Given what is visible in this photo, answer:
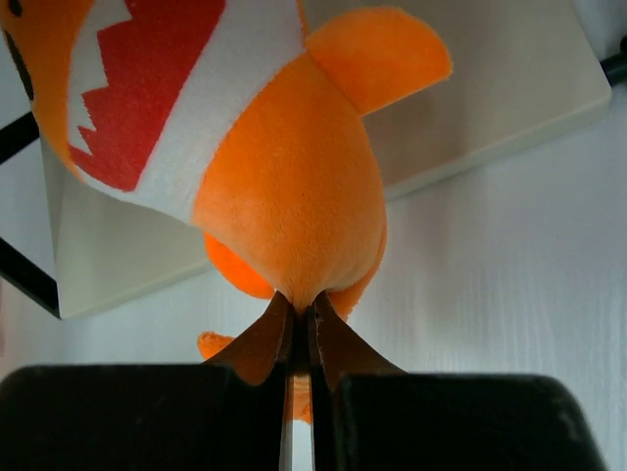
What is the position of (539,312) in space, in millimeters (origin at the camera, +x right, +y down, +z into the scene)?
(117, 38, 196)

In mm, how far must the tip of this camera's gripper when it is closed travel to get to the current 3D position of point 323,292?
22

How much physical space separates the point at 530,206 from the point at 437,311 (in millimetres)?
76

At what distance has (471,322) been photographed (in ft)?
0.698

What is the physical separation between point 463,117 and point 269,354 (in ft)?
0.559

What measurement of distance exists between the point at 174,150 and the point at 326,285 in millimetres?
65

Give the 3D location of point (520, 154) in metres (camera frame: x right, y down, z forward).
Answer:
(0.111, -0.045, 0.203)

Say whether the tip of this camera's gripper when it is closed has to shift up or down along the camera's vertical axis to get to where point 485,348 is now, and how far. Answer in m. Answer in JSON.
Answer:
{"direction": "down", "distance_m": 0.040}

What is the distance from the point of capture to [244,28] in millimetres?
110

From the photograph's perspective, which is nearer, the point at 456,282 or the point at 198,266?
the point at 456,282

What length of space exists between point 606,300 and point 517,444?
19.7 cm

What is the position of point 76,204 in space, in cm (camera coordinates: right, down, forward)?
(-23.1, -3.3, 37.2)

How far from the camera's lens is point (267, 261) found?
125 millimetres

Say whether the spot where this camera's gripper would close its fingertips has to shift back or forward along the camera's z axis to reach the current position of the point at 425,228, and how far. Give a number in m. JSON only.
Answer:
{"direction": "forward", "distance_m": 0.078}

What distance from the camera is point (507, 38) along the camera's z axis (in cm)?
18.9

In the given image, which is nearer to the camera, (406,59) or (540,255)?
(406,59)

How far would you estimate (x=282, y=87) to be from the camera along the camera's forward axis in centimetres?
11.7

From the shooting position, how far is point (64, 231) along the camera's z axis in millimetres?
382

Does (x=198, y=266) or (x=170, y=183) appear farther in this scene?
(x=198, y=266)

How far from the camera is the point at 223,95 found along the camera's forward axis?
11.3cm

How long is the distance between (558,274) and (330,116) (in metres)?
0.149

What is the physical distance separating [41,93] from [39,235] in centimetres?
41.7

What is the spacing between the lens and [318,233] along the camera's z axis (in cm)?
12.3

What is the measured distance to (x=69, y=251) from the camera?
1.232 ft

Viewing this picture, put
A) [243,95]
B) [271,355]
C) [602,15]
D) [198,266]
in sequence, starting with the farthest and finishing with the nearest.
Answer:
[198,266], [602,15], [243,95], [271,355]

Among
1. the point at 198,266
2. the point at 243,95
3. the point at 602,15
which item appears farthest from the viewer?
the point at 198,266

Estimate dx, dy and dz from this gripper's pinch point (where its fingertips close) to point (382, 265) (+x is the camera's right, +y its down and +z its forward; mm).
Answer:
(47, -4, 91)
